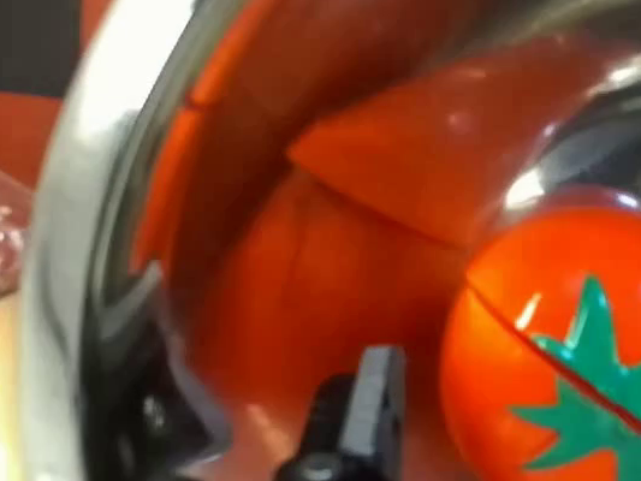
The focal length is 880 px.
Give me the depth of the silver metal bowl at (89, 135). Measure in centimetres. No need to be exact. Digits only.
12
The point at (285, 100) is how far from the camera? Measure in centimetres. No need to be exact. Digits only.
15
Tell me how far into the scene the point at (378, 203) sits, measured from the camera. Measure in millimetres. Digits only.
169
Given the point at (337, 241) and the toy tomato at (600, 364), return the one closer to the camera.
toy tomato at (600, 364)
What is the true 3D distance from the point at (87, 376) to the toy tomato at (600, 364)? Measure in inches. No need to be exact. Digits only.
3
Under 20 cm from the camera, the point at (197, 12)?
Yes.
